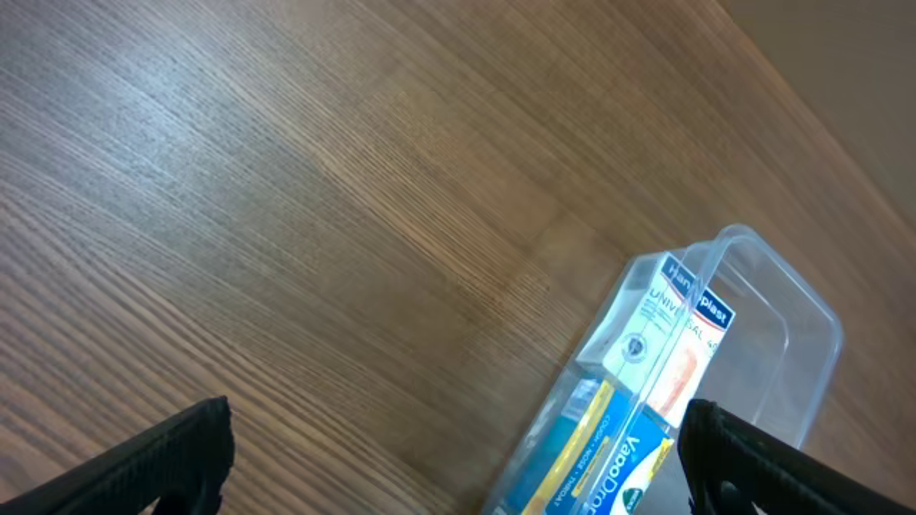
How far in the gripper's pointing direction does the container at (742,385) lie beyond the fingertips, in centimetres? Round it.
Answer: 26
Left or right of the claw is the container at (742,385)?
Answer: right
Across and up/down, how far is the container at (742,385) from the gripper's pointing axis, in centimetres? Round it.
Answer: 26 right and 22 down
